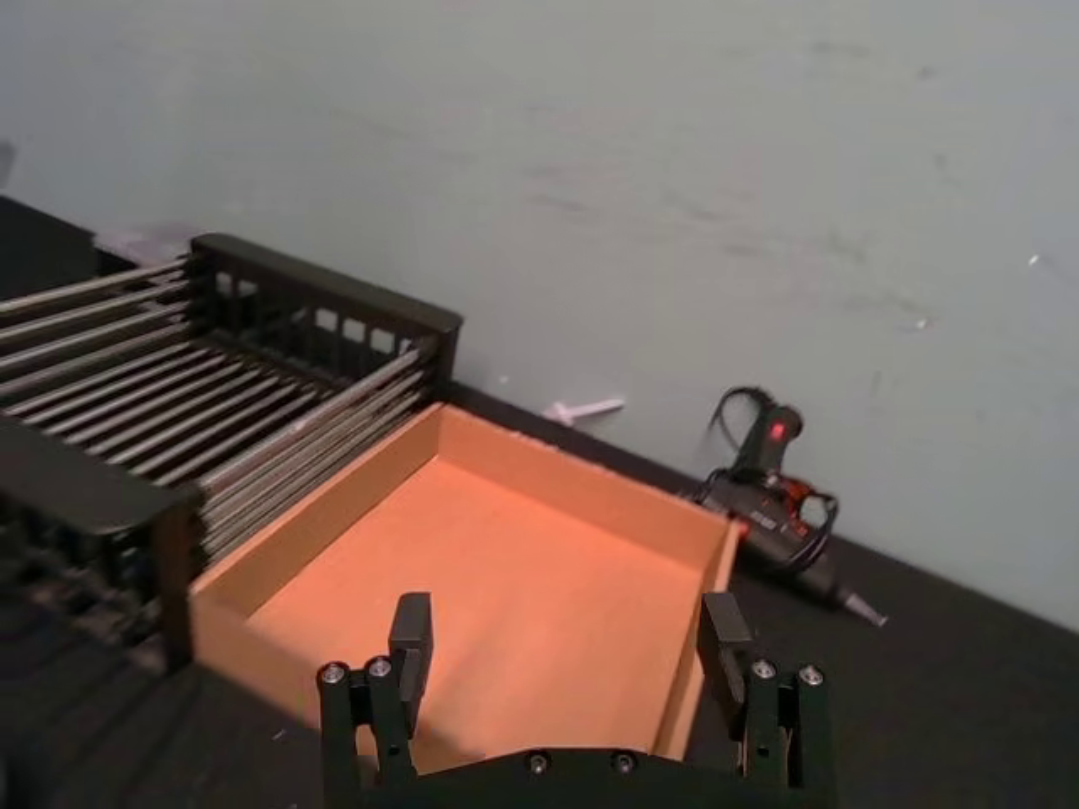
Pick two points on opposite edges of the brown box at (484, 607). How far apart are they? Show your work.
Real size ≈ 20.0 cm
Edge pixels: (275, 522), (698, 695)
Apparent size = sqrt((698 - 275)^2 + (695 - 522)^2) = 457 px
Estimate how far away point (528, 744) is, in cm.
27.6
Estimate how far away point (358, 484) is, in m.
0.358
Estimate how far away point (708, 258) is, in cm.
43.2
